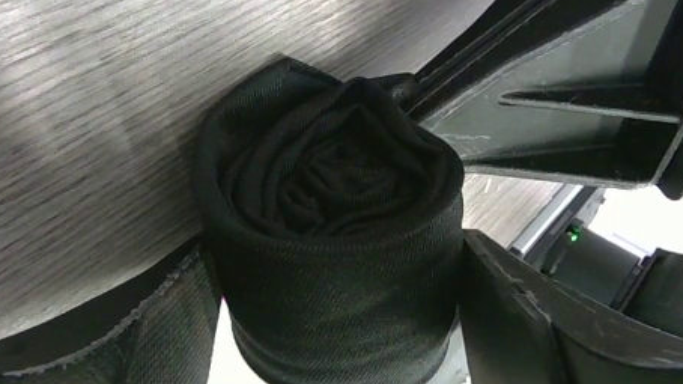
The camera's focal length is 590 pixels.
Can you tell me the distance from the gripper's fingers to the black fabric at pixel (x=330, y=198)? -> Something like 1.0 in.
